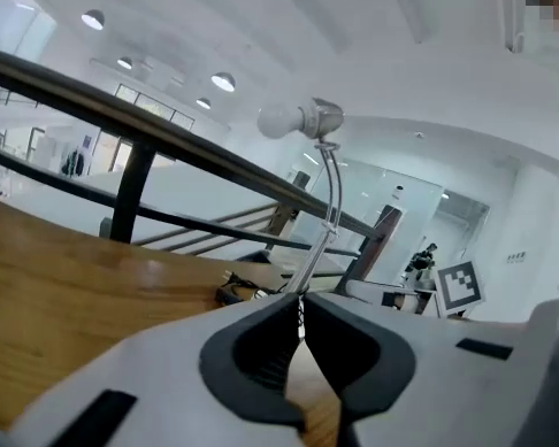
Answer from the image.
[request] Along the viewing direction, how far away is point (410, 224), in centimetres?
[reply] 264.4 centimetres
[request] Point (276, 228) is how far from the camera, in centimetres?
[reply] 254.9 centimetres
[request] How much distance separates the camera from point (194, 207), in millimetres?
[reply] 1911 millimetres
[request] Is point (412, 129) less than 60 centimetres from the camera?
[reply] no
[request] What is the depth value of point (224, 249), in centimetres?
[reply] 238.0 centimetres
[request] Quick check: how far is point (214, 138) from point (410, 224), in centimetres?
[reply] 649.7 centimetres
